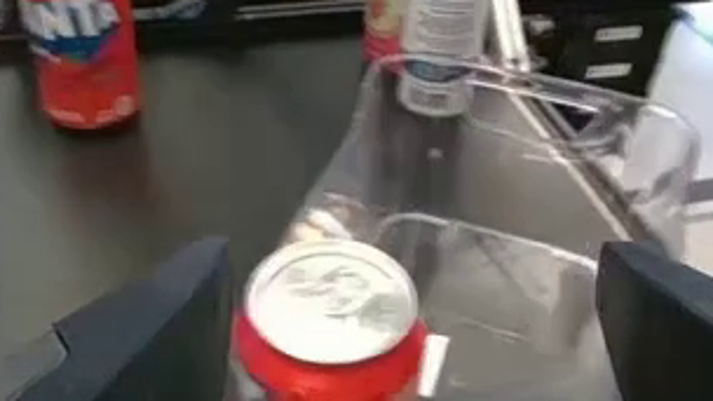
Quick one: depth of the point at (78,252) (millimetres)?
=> Somewhere near 440mm.
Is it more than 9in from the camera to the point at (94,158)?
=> Yes
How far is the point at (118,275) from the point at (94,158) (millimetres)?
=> It comes to 112mm.
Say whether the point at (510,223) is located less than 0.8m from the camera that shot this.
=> Yes
